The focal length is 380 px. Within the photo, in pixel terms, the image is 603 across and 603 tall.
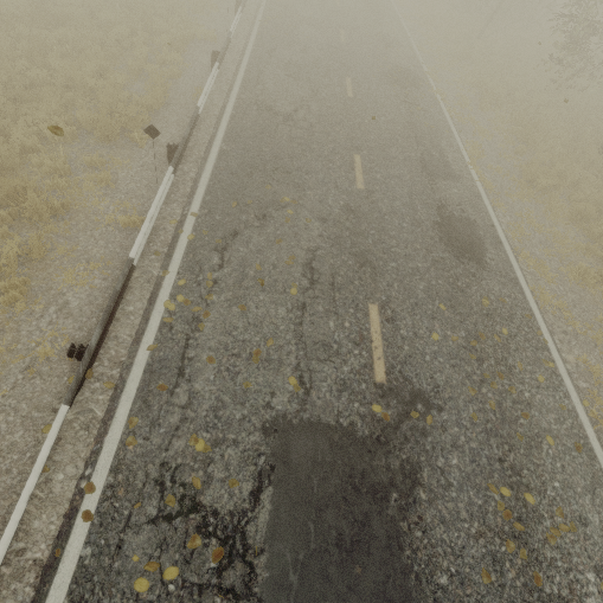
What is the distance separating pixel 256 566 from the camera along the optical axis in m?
4.45

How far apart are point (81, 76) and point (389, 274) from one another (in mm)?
9402

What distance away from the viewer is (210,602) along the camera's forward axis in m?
4.22

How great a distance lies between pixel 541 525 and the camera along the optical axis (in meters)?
5.39

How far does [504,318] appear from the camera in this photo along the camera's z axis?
7.56 meters

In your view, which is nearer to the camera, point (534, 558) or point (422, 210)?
point (534, 558)

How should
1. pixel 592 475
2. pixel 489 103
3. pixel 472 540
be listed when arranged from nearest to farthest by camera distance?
1. pixel 472 540
2. pixel 592 475
3. pixel 489 103

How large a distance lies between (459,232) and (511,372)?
3539 millimetres

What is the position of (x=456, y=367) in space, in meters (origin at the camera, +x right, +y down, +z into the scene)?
(2.62, 1.09, 6.55)

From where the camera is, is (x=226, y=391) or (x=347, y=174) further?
(x=347, y=174)

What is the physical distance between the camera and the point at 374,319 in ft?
22.2

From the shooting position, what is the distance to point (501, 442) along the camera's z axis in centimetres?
595

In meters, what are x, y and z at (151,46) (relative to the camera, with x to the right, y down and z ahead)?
(-4.95, -8.39, 11.74)

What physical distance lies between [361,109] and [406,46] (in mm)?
8048

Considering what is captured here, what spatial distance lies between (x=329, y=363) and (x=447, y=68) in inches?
649

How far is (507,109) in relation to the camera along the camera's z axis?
14891mm

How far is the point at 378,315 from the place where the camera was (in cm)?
684

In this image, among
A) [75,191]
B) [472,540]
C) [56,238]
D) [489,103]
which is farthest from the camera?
[489,103]

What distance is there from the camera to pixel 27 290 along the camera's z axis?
19.8 ft

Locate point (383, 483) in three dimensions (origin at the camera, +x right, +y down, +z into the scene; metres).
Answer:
(1.07, 2.37, 5.21)

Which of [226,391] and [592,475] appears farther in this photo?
[592,475]

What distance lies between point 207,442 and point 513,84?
18.8m

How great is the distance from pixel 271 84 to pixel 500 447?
11.4 m
